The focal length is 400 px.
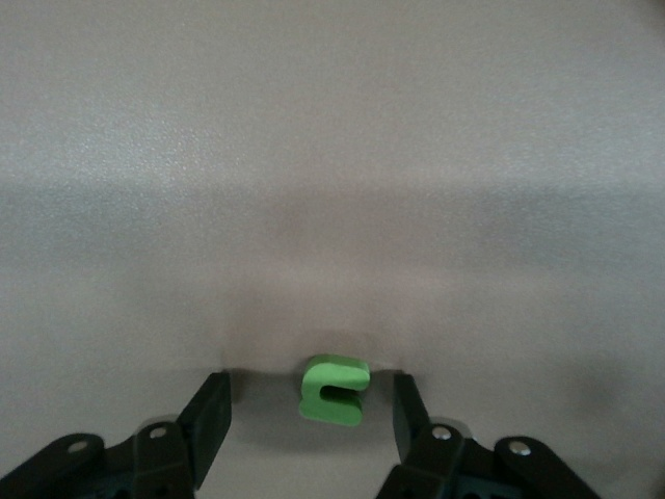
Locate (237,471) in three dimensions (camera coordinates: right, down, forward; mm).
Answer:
(-40, 87, 161)

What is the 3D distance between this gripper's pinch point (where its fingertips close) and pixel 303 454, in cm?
1.8

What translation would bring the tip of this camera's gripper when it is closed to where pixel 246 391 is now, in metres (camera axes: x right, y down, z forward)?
(-0.024, -0.009, -0.009)

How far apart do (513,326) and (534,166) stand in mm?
59

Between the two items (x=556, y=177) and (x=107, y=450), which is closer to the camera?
(x=107, y=450)

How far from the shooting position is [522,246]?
146mm

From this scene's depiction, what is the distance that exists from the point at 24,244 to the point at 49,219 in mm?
14

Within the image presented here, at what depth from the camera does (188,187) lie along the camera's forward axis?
0.475 feet

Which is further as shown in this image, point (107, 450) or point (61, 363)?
point (61, 363)

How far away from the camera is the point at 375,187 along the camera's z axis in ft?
0.471

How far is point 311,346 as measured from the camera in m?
0.153

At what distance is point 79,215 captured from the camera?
14.7cm

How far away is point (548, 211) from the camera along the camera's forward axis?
144 mm

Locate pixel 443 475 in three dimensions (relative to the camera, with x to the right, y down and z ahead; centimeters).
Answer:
(2.4, 5.0, 9.0)

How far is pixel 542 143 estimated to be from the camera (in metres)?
0.140

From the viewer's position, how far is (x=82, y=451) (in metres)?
0.102

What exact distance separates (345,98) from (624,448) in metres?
0.171

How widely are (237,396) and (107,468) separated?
0.185ft

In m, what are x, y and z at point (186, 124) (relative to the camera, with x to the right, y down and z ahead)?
(-0.053, -0.046, 0.142)

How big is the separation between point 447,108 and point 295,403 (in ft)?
0.402

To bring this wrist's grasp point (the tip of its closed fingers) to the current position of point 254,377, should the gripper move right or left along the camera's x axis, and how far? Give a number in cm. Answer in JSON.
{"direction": "left", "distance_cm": 2.1}

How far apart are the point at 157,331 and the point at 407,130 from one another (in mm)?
119

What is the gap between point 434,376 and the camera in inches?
6.03

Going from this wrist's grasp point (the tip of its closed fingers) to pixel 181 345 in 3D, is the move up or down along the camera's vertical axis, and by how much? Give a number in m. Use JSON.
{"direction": "up", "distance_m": 0.027}
